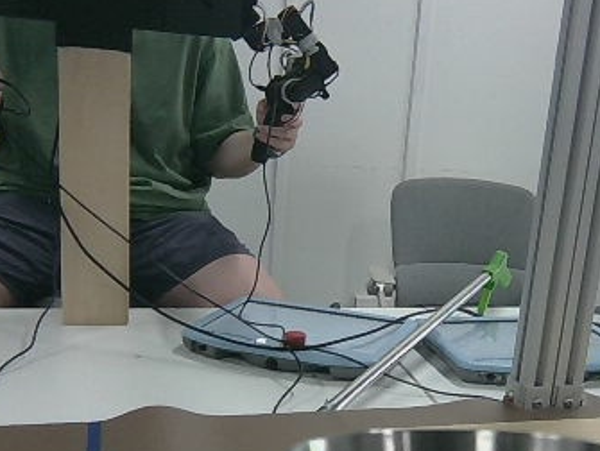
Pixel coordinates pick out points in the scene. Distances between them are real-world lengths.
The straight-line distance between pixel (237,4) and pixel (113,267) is 0.4 m.
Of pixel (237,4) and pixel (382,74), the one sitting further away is pixel (382,74).
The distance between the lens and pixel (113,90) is 1.2 m.
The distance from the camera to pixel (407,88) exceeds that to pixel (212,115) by 1.0 m.
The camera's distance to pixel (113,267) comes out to 1.3 m.
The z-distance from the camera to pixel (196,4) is 1.2 m.
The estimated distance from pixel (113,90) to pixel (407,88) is 1.6 m.
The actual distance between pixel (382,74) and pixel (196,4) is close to 1.5 m.
